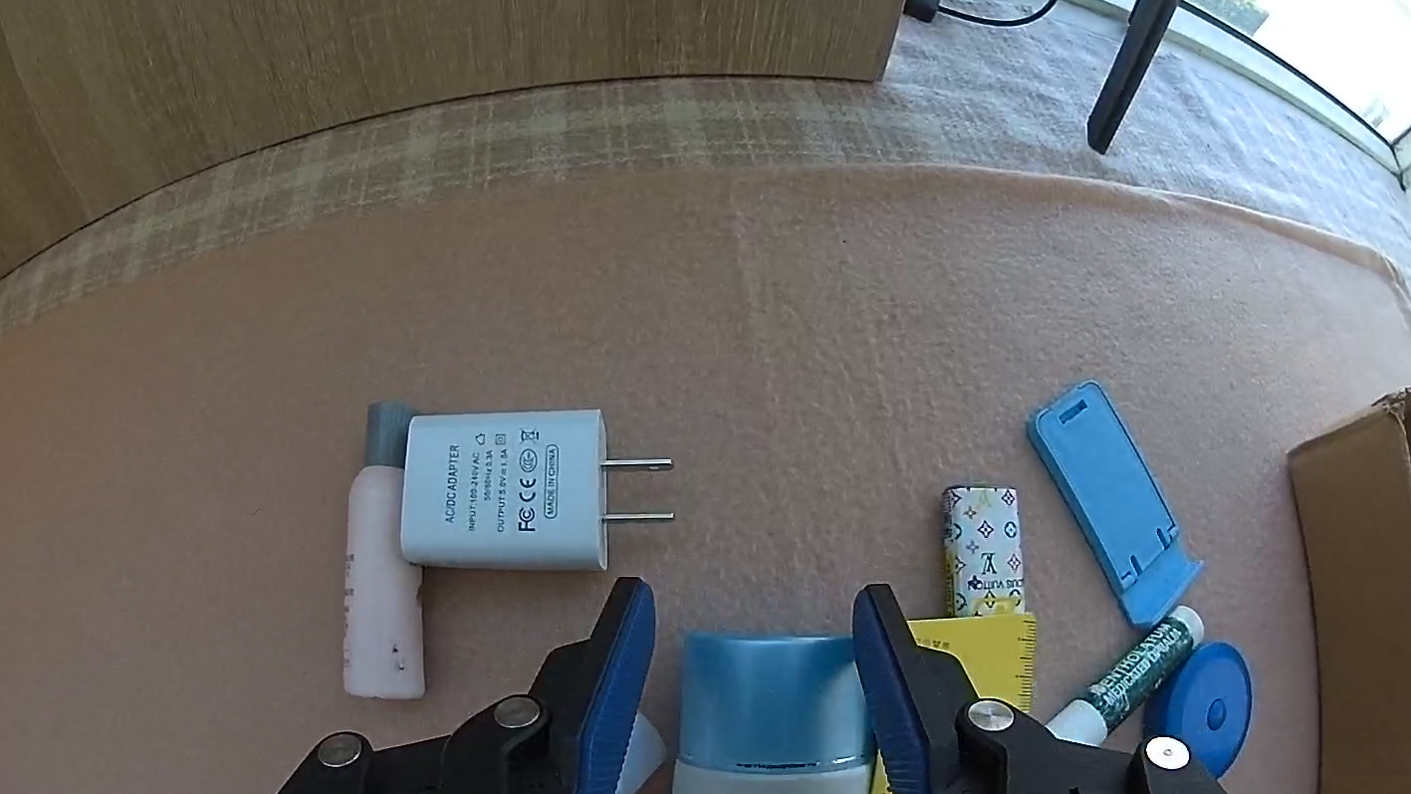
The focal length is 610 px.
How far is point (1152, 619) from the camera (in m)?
0.154
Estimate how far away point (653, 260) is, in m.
0.174
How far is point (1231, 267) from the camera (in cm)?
22.6
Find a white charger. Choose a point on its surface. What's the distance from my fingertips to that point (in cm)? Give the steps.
Where the fingertips would meet: at (752, 594), depth ≈ 13.1 cm
White charger: at (503, 490), depth ≈ 12.4 cm
Forward = object depth − fingertip depth = 12.4 − 13.1 = -0.7 cm
Right of the fingertips ≈ -5.4 cm
Down from the fingertips ≈ -2.3 cm
Distance = √(forward² + right² + down²) = √((-0.7)² + (-5.4)² + (-2.3)²) = 5.9 cm
